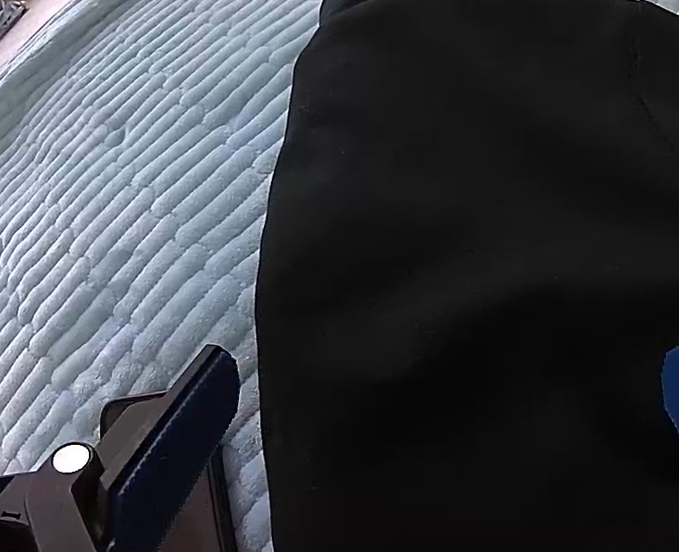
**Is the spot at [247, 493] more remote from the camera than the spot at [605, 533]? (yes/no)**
Yes.

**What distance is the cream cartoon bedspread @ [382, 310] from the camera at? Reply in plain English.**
I can't find the cream cartoon bedspread in this picture.

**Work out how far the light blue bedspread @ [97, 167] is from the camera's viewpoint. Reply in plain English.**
About 37.8cm.

